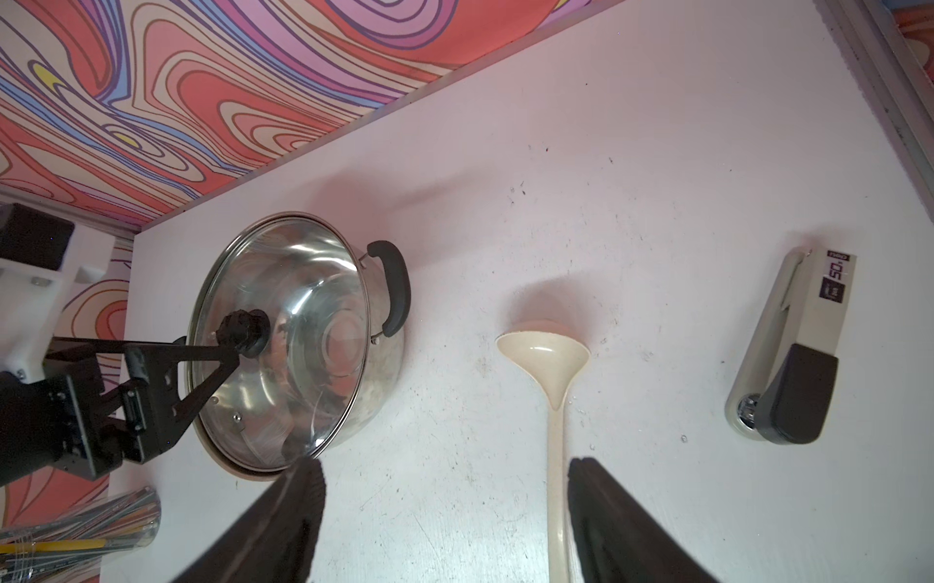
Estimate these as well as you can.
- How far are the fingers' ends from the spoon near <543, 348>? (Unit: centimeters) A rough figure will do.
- Around 25 centimeters.
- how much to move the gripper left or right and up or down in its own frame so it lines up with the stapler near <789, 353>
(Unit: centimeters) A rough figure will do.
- 25 centimeters right, 6 centimeters down.
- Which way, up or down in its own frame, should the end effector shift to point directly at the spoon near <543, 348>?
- Down.
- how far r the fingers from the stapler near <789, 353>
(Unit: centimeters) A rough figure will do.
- Around 28 centimeters.
